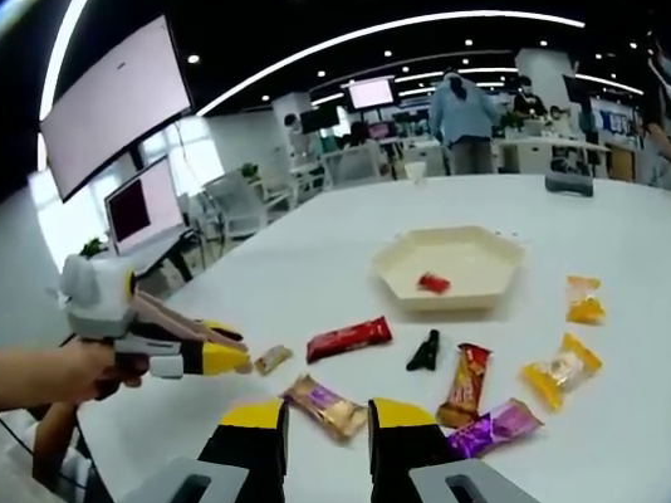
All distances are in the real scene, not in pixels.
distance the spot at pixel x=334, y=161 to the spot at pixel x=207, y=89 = 3300 mm
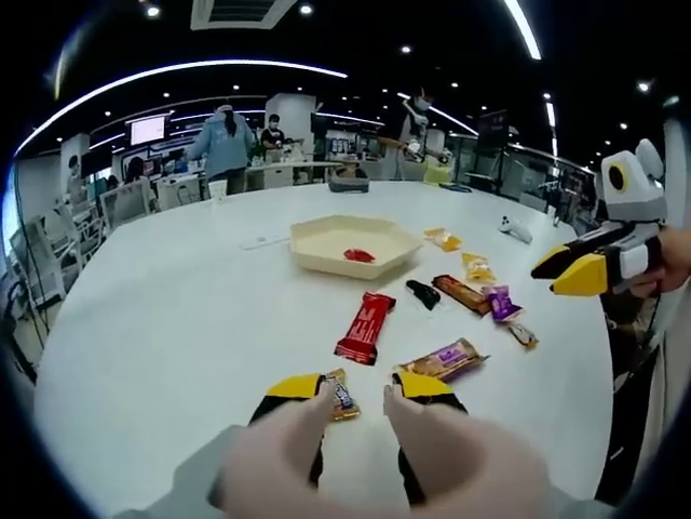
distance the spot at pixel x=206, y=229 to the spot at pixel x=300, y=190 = 480 mm
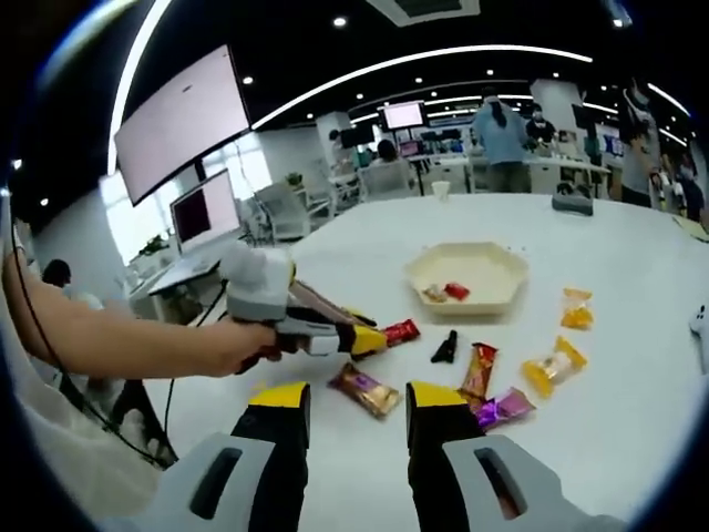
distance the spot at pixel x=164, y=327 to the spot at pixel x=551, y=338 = 450 mm
